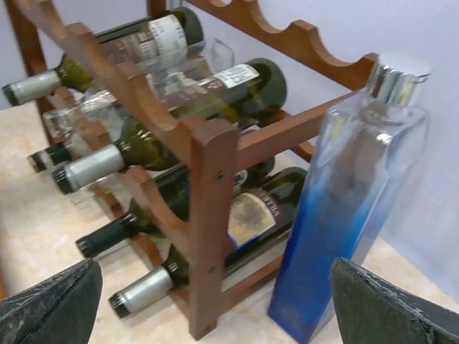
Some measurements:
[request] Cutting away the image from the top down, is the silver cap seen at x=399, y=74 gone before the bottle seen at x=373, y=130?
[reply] yes
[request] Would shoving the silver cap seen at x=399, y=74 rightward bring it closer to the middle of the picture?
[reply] no
